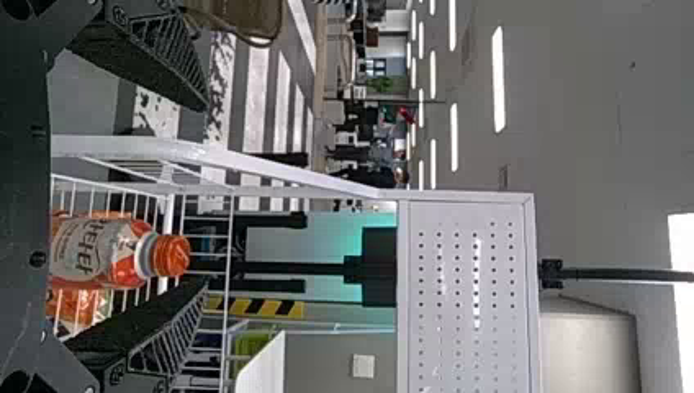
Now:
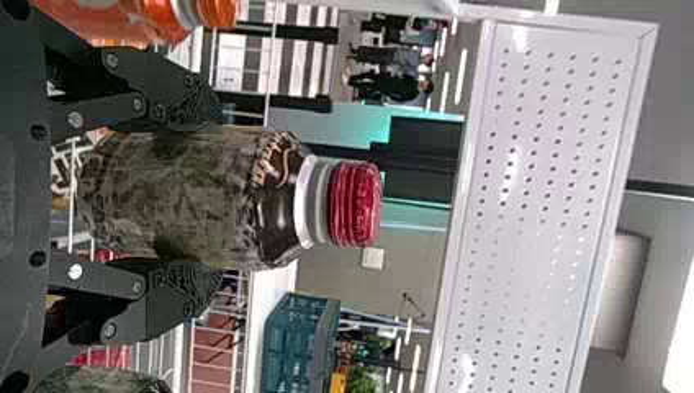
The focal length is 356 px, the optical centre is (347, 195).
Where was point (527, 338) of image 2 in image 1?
out of view
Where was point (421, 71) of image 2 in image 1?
[396, 163]
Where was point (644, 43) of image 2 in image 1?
[526, 208]
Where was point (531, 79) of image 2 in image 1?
[444, 243]
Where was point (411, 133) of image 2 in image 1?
[383, 241]
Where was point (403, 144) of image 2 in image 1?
[374, 255]
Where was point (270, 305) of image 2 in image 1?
out of view
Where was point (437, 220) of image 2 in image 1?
hidden
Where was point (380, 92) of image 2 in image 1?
hidden
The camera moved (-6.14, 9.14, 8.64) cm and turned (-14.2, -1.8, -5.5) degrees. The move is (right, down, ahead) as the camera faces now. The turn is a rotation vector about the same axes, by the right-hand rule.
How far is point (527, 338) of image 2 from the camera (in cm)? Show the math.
Same point in image 1: out of view, so can't triangulate
Depth by eye: about 44.1 cm
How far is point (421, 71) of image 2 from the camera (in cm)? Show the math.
Same point in image 1: (396, 163)
Lens distortion: small
Corrected for the turn = (396, 163) rotated by (14.2, 1.8, 5.5) degrees = (418, 76)
Shift in y = 76 - 71 = 5 px, too small to triangulate
Depth by eye: about 714.1 cm
